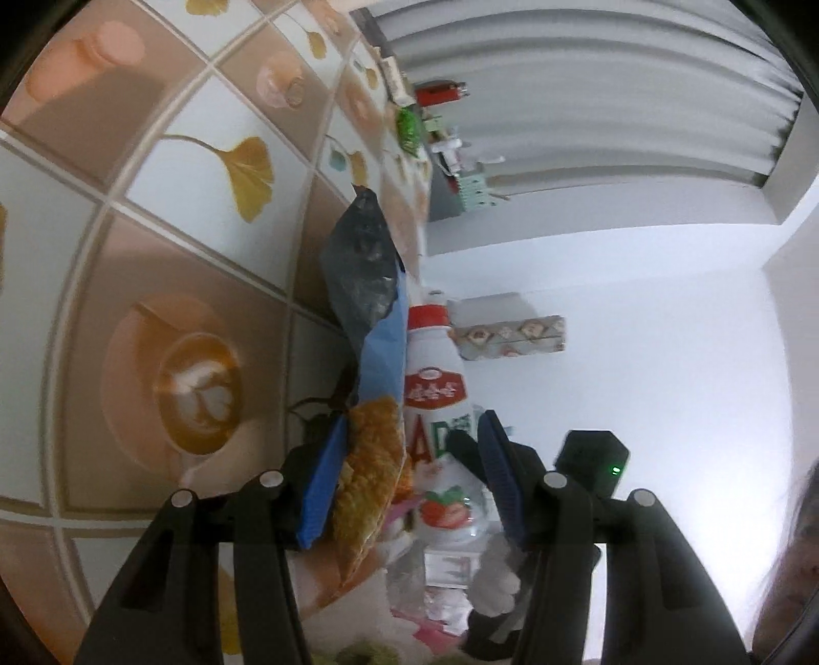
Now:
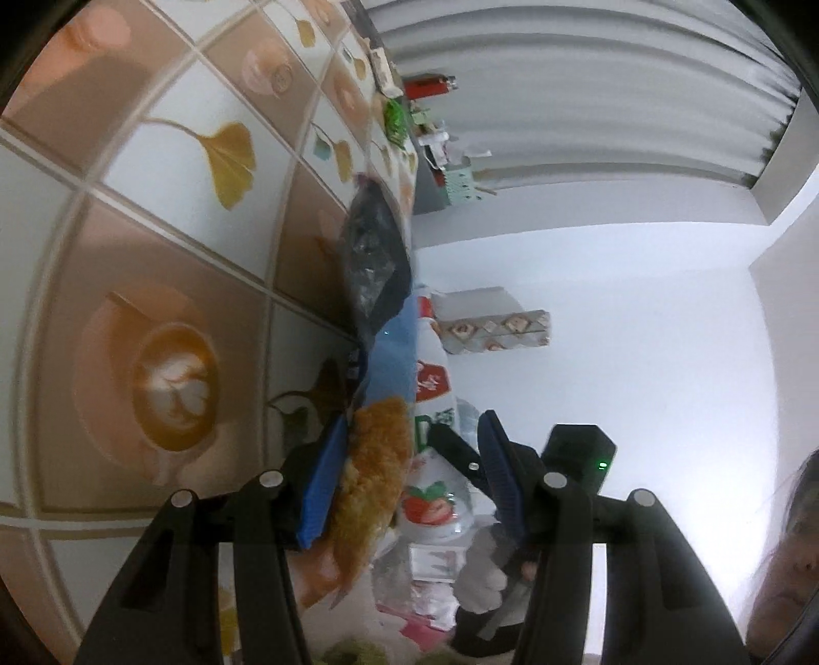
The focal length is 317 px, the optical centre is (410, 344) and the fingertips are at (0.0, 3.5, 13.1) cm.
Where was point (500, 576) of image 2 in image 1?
[513, 580]
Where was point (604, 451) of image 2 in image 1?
[617, 456]
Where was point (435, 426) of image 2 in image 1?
[452, 432]
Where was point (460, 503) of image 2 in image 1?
[476, 507]
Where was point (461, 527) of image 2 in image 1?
[477, 530]
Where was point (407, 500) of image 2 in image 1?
[424, 504]
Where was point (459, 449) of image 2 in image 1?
[476, 454]
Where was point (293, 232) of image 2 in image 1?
[311, 243]
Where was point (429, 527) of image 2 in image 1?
[445, 531]
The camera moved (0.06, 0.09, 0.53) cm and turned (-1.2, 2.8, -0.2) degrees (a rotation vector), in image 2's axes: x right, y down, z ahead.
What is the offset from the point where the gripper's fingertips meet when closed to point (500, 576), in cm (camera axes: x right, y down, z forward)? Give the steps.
Match in image 1: (513, 580)
Lens distortion: too large to triangulate
Estimated depth ≈ 19.9 cm
Right of the camera ≈ 7.4 cm
Down from the camera ≈ 18.9 cm
Offset = (right, down, depth) - fingertips = (7.4, 18.9, 19.9) - (0.0, 3.5, 13.1) = (7.4, 15.4, 6.8) cm
Would the fingertips close on that exact spot? no
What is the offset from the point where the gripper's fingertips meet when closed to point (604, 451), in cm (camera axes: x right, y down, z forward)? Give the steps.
Match in image 1: (617, 456)
Lens distortion: too large to triangulate
Estimated depth ≈ 19.9 cm
Right of the camera ≈ 14.9 cm
Down from the camera ≈ 8.1 cm
Offset = (right, down, depth) - fingertips = (14.9, 8.1, 19.9) - (0.0, 3.5, 13.1) = (14.9, 4.6, 6.8) cm
Would the fingertips close on that exact spot? no
